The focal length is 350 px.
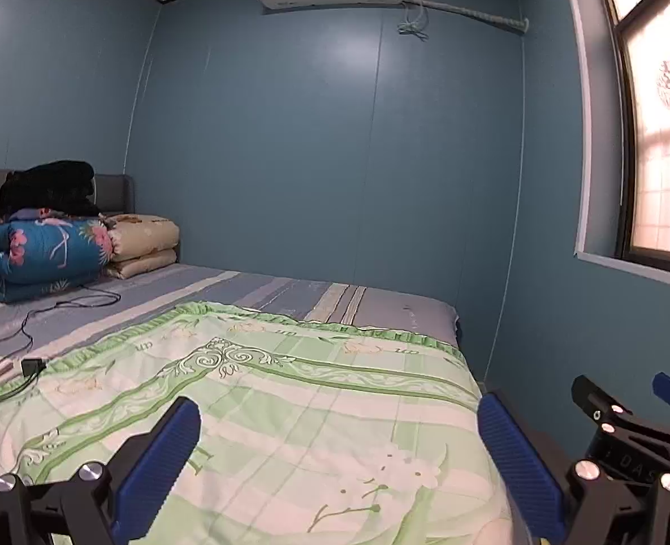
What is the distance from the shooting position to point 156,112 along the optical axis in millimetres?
2153

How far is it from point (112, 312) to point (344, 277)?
1259 mm

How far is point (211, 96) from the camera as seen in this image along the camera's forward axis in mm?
2037

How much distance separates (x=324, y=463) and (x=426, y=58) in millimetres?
2055

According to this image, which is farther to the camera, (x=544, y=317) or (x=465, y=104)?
(x=465, y=104)

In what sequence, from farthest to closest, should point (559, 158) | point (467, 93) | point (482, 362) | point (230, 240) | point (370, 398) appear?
point (230, 240), point (482, 362), point (467, 93), point (559, 158), point (370, 398)

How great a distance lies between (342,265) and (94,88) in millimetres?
2165

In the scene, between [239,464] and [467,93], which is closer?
[239,464]

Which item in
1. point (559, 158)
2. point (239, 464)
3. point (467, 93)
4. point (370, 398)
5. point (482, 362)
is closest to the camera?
point (239, 464)

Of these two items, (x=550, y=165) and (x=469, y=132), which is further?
(x=469, y=132)

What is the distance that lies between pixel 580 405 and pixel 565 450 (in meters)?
0.903

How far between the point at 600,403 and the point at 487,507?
343 millimetres

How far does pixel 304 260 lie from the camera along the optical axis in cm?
203.7

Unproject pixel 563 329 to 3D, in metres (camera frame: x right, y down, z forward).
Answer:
(0.773, 0.176, 0.979)

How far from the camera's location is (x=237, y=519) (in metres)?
0.331

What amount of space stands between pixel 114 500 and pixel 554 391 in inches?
48.36

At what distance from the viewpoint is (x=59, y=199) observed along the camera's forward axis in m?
1.231

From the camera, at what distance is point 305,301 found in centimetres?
155.5

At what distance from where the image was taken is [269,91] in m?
1.947

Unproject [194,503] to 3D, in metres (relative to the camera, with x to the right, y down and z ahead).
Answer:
(-0.182, 0.291, 0.346)

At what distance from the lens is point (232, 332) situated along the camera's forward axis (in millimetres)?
971

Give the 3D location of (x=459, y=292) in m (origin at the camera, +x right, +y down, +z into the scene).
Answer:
(0.695, 0.103, 1.849)

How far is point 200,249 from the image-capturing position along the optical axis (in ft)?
7.186
